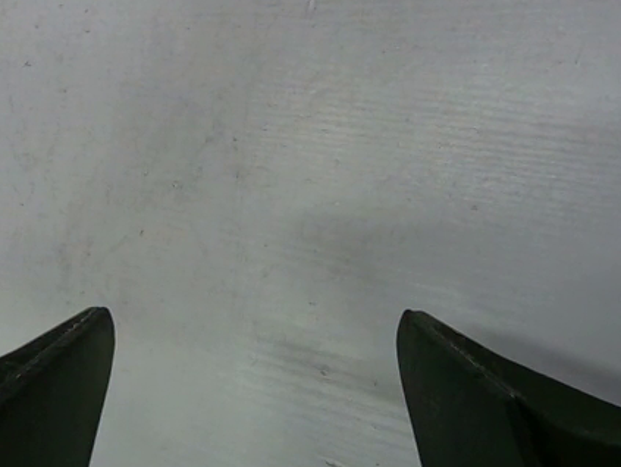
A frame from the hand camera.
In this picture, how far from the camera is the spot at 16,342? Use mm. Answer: 274 mm
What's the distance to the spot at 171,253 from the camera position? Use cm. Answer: 23 cm
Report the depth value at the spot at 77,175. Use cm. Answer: 26 cm
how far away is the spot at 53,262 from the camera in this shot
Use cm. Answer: 26 cm
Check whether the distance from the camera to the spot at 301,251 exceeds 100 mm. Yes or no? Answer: yes
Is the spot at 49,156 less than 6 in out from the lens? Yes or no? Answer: no
